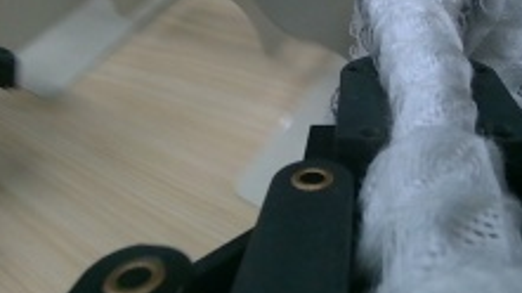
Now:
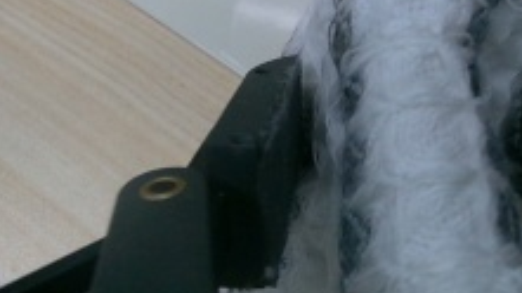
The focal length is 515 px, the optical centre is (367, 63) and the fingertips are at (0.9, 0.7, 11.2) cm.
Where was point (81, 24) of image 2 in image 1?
[218, 211]
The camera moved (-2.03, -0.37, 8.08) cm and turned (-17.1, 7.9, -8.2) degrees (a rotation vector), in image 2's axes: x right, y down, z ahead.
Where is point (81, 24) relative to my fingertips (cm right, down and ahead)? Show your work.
Match in image 1: (218, 211)
Lens distortion: small
Without the rotation = (218, 211) rotated by (17.1, -7.9, 8.2) degrees = (134, 29)
Shift in x = 134 − 81 = 53 px
Pixels from centre = 134 − 367 = -233 px
Depth = (focal length × move right − pixels from centre × move ahead) ÷ shift = (515 × (-2.03) − (-233) × 8.08) ÷ 53 = (-1045.45 − (-1882.64)) ÷ 53 = 837.19 ÷ 53 = 15.8 cm
Right of the camera = (x − centre x) × depth ÷ focal length = (81 − 367) × 15.8 ÷ 515 = -8.8 cm
Down from the camera = (y − centre y) × depth ÷ focal length = (24 − 63) × 15.8 ÷ 515 = -1.2 cm
Offset = (right, down, depth) − fingertips = (-8.8, -1.2, 15.8) − (0.9, 0.7, 11.2) = (-9.7, -1.9, 4.6) cm
Between the fingers? no
